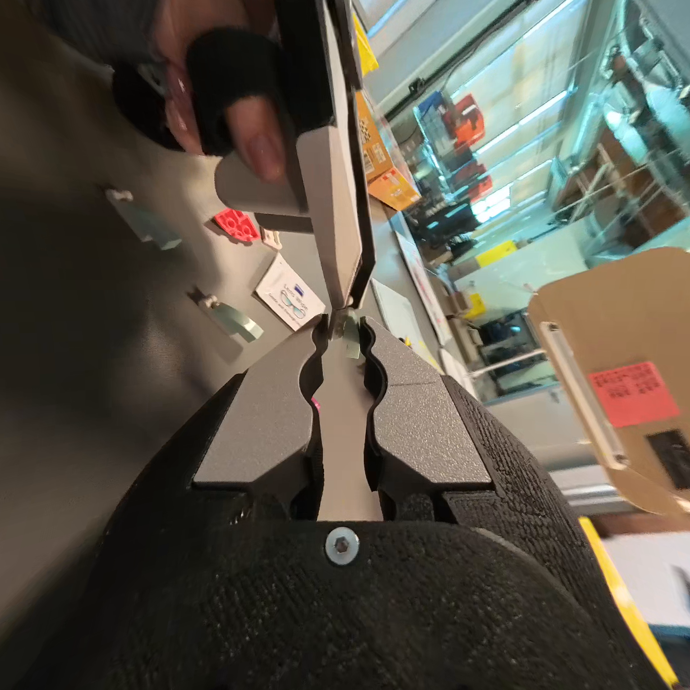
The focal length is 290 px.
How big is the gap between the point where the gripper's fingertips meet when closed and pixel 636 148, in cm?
509.5

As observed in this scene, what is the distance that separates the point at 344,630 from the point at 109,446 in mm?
92

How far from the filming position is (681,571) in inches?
68.49

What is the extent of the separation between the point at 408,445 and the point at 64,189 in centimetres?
15.4

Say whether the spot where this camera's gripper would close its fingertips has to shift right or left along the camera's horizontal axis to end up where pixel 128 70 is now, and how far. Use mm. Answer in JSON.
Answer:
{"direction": "left", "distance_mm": 100}

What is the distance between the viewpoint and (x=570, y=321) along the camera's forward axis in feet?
1.470

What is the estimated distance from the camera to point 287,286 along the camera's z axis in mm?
203

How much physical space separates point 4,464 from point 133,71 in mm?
168

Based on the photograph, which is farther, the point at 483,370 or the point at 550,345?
the point at 483,370

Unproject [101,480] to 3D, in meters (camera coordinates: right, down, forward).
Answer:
(-0.074, 0.041, 0.088)

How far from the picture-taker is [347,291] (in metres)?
0.123

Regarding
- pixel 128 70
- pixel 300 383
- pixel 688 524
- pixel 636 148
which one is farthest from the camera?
pixel 636 148

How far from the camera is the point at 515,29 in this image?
3.160m

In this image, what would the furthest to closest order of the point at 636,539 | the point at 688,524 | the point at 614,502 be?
the point at 636,539, the point at 614,502, the point at 688,524

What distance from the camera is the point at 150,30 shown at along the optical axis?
0.346 ft

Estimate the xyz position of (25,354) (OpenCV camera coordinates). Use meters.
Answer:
(-0.094, 0.003, 0.085)

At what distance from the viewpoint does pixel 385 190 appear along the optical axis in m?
0.529

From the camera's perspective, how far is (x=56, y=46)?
0.427 ft

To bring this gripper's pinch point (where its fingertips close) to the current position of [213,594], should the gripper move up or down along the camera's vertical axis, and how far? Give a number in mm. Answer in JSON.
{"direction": "down", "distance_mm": 52}

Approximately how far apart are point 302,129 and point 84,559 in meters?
0.145

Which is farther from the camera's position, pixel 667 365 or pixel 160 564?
pixel 667 365

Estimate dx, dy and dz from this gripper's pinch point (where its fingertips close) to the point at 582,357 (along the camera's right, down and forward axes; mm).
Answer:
(355, 33, 280)

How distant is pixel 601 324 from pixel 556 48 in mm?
5270

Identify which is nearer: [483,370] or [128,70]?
[128,70]

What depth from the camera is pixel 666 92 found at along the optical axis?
254.6 centimetres

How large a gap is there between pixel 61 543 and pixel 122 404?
4.0cm

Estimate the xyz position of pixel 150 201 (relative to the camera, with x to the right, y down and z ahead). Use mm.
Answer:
(-94, -70, 140)
